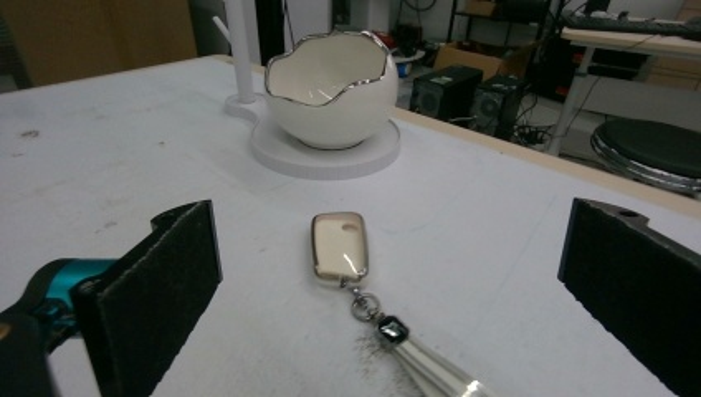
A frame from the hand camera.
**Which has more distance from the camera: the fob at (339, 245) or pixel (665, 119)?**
Pixel (665, 119)

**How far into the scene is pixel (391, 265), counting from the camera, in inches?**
10.0 inches

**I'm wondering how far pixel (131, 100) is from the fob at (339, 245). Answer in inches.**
17.2 inches

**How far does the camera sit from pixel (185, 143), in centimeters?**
40.1 centimeters

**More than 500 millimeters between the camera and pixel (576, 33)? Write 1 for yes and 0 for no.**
1

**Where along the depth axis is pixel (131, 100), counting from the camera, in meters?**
0.510 meters

